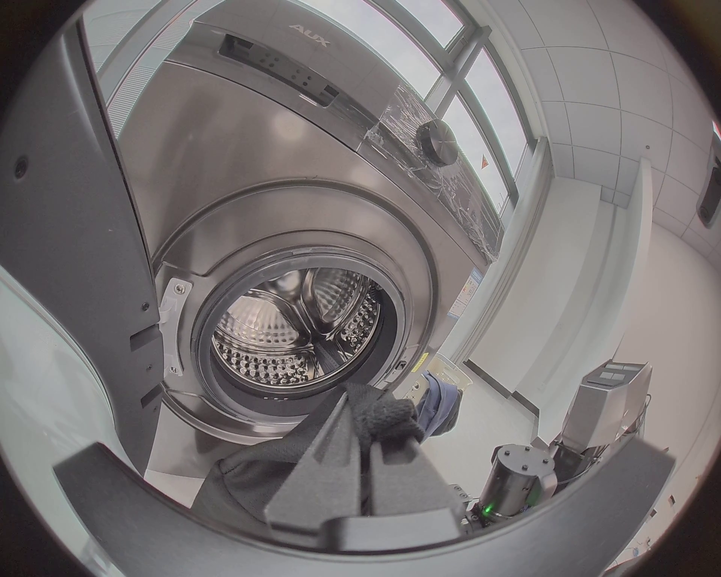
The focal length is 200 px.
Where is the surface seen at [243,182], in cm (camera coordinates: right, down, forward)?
(-10.1, -9.1, 13.9)

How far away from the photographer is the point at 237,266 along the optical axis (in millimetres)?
169

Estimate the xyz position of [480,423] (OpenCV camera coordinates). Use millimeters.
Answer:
(852, 964, 1078)

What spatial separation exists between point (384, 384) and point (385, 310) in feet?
0.566

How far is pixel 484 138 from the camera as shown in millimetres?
1186

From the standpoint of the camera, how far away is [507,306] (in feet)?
6.396

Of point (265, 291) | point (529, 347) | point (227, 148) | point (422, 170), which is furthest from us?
point (529, 347)

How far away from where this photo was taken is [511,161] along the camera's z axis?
58.83 inches

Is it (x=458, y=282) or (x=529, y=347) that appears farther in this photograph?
(x=529, y=347)

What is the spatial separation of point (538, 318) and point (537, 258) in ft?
2.244

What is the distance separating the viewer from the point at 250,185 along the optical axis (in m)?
0.143

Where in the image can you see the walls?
(600, 98)

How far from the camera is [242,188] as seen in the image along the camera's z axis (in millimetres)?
141

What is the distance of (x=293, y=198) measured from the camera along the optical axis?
168mm

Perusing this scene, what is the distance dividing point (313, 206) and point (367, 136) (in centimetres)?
8.8

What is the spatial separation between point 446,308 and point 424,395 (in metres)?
0.406

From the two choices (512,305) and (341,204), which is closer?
(341,204)

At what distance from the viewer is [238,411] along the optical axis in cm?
23.6
